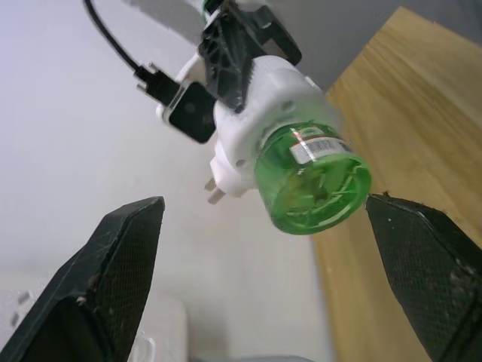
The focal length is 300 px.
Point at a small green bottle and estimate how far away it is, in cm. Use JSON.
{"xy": [312, 179], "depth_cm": 10.7}
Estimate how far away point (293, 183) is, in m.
0.106
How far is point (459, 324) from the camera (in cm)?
6.1
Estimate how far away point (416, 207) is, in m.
0.079
